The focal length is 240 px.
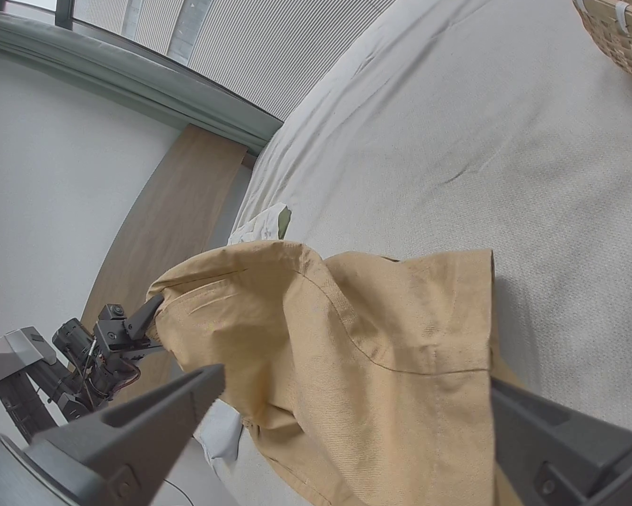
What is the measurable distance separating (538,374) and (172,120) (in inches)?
67.66

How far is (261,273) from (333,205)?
8.00 inches

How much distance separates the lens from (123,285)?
839mm

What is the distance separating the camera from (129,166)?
106.0 cm

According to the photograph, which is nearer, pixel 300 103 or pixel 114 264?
pixel 114 264

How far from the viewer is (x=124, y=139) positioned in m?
1.08

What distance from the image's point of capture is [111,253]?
851 mm

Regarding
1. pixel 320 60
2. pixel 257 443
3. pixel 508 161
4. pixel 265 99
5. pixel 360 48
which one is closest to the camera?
pixel 508 161

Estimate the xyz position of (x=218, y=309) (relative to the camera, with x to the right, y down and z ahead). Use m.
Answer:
(-0.095, 0.055, 0.230)

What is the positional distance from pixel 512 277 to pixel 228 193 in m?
1.40

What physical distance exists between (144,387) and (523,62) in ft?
4.04

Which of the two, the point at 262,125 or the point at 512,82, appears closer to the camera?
the point at 512,82

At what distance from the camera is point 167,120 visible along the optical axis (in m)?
1.23

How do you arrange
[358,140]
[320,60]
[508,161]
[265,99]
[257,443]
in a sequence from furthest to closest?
[265,99], [320,60], [358,140], [257,443], [508,161]

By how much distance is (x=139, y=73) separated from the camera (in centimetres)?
92.3

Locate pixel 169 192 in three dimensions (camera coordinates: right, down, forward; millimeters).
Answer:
(-713, -288, 1075)

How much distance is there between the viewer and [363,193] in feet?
1.08

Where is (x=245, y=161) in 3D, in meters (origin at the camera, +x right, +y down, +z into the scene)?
(-0.442, -0.565, 1.447)

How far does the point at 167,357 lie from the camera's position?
0.82 m

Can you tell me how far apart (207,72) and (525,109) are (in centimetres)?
148.9

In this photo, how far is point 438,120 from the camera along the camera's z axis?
0.24 m

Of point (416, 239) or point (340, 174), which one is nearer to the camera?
point (416, 239)

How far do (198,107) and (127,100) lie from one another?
49.3cm
